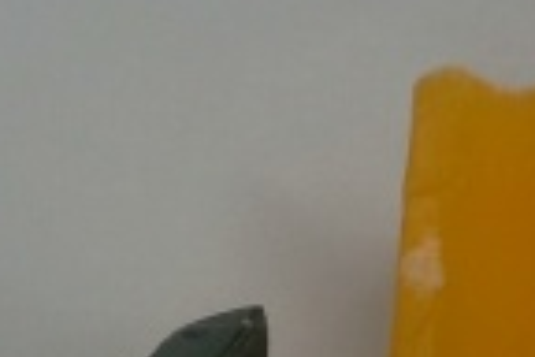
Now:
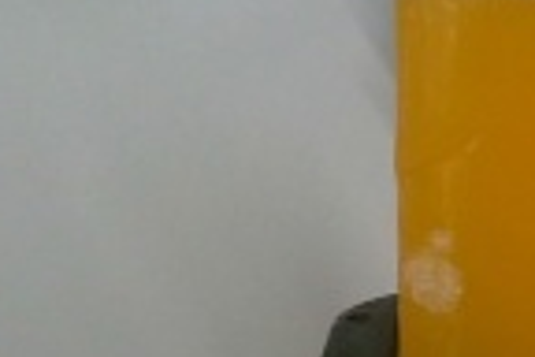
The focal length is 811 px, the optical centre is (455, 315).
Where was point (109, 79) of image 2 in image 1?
out of view
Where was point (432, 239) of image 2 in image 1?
moved
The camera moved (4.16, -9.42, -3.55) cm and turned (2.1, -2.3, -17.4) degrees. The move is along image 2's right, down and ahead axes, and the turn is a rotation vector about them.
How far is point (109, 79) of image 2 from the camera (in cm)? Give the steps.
Same point in image 1: out of view, so can't triangulate
Depth by eye ~ 24.9 cm
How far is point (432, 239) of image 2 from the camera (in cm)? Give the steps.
Same point in image 1: it moved, so can't triangulate
Depth by eye ~ 8.2 cm
